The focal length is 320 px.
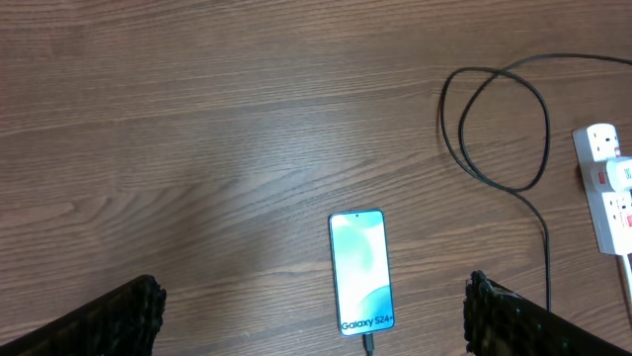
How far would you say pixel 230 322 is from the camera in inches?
15.35

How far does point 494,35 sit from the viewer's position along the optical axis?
50.8 cm

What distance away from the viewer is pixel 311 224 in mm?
421

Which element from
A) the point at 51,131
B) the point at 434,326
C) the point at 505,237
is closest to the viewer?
the point at 51,131

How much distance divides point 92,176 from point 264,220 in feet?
0.677

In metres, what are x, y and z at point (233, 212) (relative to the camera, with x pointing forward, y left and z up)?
(0.402, 0.104, -0.042)

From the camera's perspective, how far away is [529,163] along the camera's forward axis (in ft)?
1.645

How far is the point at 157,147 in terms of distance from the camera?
0.389 meters

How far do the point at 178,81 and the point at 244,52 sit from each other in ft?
0.302

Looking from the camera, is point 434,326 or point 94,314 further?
point 434,326

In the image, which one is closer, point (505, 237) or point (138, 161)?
point (138, 161)

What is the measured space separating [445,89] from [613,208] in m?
0.325

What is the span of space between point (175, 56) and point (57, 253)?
0.267 meters

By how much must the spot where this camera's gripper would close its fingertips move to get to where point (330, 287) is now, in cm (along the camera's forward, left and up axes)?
(32.4, -1.8, -10.8)

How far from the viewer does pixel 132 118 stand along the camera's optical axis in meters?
0.387

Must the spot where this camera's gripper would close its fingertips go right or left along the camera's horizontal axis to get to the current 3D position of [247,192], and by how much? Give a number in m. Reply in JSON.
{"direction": "left", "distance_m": 0.087}

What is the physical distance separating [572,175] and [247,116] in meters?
0.520

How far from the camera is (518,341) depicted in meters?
0.073

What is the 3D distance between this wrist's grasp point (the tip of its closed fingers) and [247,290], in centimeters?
33.1

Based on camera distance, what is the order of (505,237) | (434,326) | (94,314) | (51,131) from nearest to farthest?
(94,314) → (51,131) → (434,326) → (505,237)

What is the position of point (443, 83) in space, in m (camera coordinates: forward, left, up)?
(0.480, -0.190, 0.143)

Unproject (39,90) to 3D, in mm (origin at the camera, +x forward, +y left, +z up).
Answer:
(368, 322, 102)

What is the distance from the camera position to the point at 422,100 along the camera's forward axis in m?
0.470

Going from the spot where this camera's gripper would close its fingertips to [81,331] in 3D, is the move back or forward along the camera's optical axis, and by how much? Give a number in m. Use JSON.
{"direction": "back", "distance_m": 0.031}

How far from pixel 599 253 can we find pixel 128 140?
2.352ft

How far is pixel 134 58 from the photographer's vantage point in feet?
1.288
